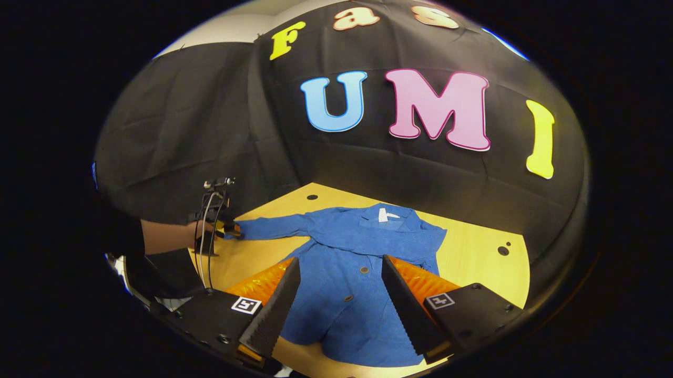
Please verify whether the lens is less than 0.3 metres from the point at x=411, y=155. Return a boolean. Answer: false
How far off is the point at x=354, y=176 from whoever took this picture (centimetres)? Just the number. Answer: 74.8
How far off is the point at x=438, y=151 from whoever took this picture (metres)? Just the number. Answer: 0.471
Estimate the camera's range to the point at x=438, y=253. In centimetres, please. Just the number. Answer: 38.9
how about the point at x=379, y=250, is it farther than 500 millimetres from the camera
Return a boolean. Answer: false
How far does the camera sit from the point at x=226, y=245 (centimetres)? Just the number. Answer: 45.7
